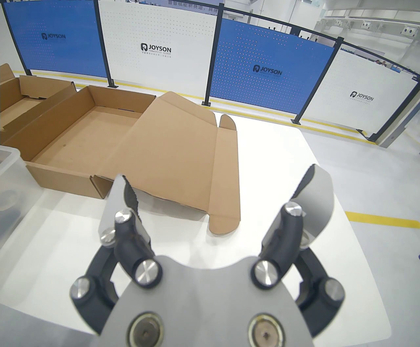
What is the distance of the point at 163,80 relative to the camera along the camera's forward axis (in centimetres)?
230.1

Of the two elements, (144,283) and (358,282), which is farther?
(358,282)

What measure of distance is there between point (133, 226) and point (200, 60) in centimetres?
247.5

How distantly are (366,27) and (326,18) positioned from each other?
660mm

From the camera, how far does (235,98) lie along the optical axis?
238.7 centimetres

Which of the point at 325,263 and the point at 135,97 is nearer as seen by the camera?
the point at 325,263

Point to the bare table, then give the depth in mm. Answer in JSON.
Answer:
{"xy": [279, 158], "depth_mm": 461}

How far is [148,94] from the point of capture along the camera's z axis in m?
0.46

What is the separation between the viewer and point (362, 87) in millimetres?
2027

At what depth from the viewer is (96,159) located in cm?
34.9

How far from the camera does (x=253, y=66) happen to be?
80.58 inches

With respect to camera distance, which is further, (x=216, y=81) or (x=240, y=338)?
(x=216, y=81)

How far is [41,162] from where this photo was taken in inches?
12.49

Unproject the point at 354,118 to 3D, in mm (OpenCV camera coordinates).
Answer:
(2261, -766, 2357)

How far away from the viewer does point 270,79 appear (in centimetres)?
213.4

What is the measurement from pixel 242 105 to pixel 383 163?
2.19 m

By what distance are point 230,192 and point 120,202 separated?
27.4 centimetres

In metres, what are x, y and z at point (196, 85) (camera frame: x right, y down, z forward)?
(-0.213, -1.216, 2.330)
